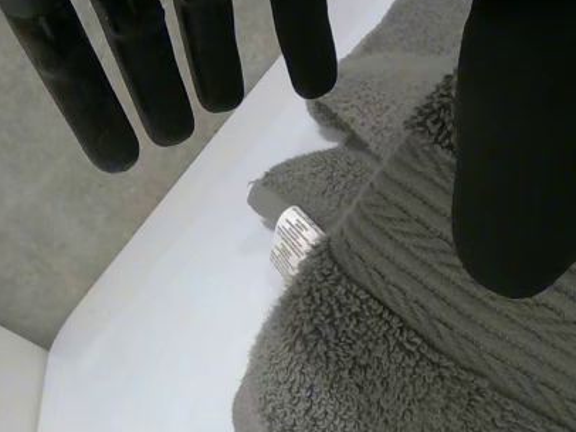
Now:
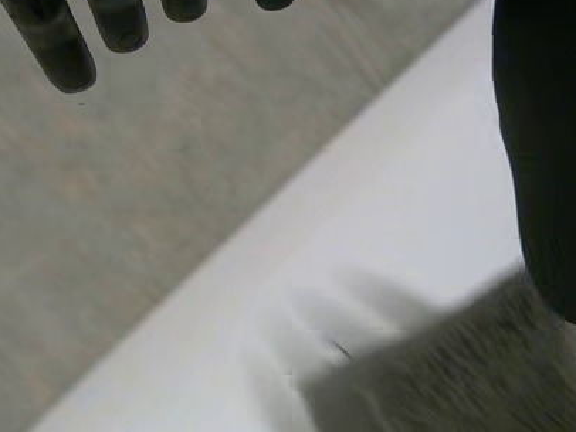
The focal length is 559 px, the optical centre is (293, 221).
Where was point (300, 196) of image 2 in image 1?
[268, 94]
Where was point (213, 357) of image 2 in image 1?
[207, 231]
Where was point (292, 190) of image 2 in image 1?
[263, 89]
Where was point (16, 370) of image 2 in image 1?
[52, 268]
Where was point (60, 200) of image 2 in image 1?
[63, 121]
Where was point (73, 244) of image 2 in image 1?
[80, 158]
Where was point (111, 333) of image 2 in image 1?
[125, 230]
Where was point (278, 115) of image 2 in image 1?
[243, 22]
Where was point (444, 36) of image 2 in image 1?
out of view
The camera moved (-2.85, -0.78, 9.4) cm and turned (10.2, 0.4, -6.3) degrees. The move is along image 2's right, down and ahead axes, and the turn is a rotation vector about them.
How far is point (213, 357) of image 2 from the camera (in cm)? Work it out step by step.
Match in image 1: (207, 231)
Lens distortion: small
With the camera's turn undone = (207, 231) rotated by (-10.2, -0.4, 6.3) degrees = (195, 322)
Shift in y = 322 - 357 = -35 px
Pixels from centre = 322 - 221 = 101 px
Depth = (focal length * move down - pixels from centre * move ahead) / shift = (559 * (-0.78) - 101 * 9.4) / (-35) = (-436.02 - 949.4) / (-35) = -1385.42 / (-35) = 39.6 cm
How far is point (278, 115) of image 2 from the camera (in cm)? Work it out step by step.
Match in image 1: (243, 22)
Lens distortion: small
With the camera's turn undone = (243, 22) rotated by (-10.2, -0.4, 6.3) degrees = (257, 124)
Shift in x = 257 - 278 = -21 px
Pixels from centre = 257 - 293 = -36 px
Depth = (focal length * move right - pixels from centre * move ahead) / shift = (559 * (-2.85) - (-36) * 9.4) / (-21) = (-1593.15 - (-338.4)) / (-21) = -1254.75 / (-21) = 59.8 cm
